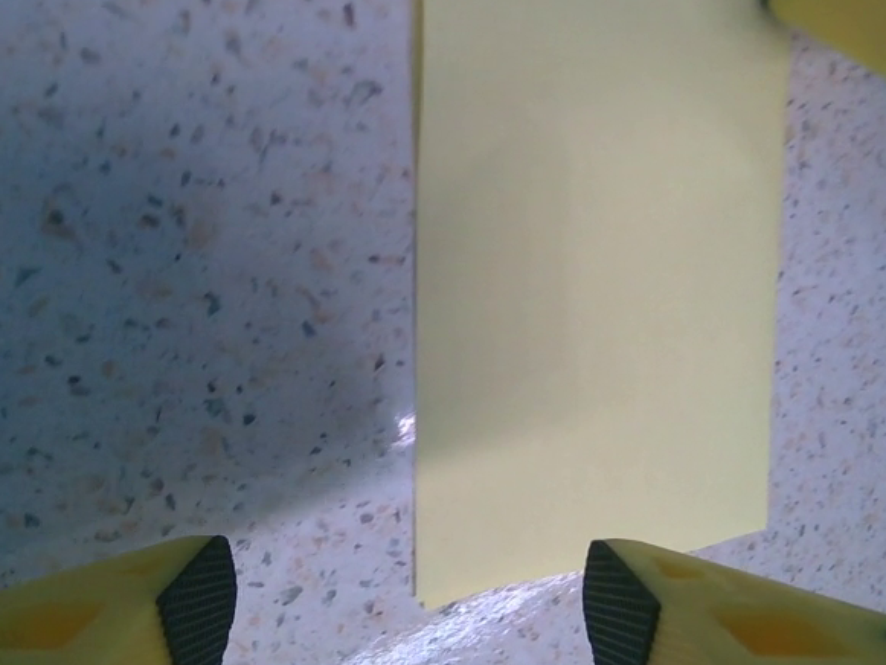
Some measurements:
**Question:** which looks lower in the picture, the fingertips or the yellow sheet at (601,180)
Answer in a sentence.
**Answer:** The fingertips are lower in the picture.

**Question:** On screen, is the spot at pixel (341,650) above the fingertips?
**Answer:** No.

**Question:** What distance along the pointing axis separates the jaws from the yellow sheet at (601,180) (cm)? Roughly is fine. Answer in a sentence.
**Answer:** Along the gripper's pointing direction, the yellow sheet lies ahead of the fingertips by 6 cm.

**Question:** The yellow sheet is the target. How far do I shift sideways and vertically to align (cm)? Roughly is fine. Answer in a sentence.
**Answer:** The alignment correction needed for the yellow sheet in the gripper's frame is 4 cm right and 5 cm up.

